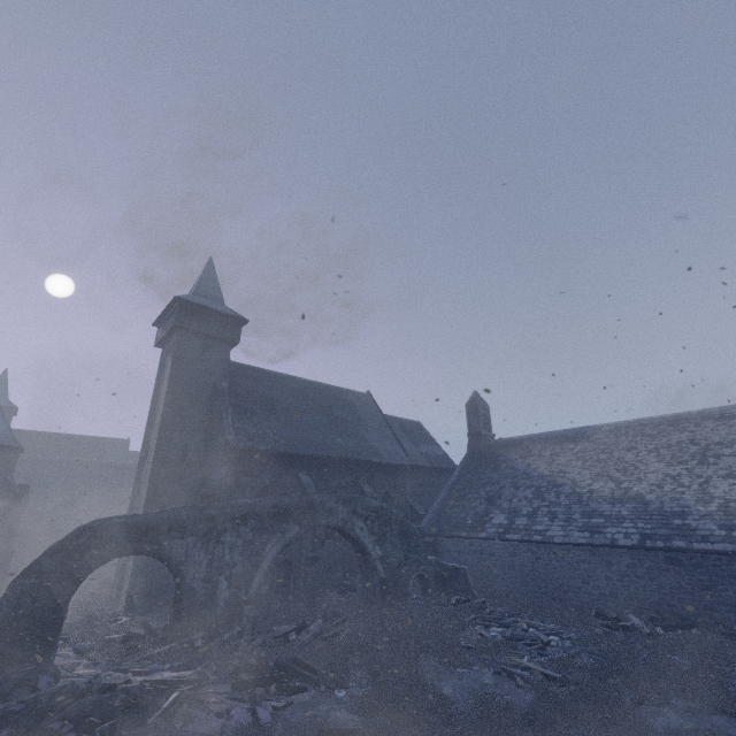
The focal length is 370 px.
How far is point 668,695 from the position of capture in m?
9.02

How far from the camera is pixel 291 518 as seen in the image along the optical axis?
48.6ft

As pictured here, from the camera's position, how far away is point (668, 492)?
637 inches

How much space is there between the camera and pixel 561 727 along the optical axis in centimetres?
715

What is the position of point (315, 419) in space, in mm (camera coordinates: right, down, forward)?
(-3401, 3327, 23922)

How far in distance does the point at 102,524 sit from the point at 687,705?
1590 centimetres

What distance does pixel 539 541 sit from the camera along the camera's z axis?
1767 cm

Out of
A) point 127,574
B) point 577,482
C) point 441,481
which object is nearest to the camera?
point 127,574

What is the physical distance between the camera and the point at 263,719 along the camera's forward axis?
25.2 ft

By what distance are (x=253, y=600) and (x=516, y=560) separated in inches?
503

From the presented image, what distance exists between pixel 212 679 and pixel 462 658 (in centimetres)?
680

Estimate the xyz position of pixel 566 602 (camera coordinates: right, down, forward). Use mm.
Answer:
(8861, 10453, 16438)

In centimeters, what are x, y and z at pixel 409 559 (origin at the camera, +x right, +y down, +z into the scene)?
(202, 920, 1769)

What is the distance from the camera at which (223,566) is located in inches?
509

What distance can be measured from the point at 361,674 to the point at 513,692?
3836mm

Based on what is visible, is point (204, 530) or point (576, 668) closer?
point (576, 668)

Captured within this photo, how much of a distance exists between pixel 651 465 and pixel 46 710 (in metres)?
23.0

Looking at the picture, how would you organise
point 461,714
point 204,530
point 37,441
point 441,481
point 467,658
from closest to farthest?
point 461,714 → point 467,658 → point 204,530 → point 441,481 → point 37,441

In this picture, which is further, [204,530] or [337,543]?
[337,543]

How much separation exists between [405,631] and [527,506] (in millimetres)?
10887

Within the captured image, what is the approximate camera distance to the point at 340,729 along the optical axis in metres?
6.91

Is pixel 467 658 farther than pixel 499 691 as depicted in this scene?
Yes

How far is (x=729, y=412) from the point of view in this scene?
18.4 m
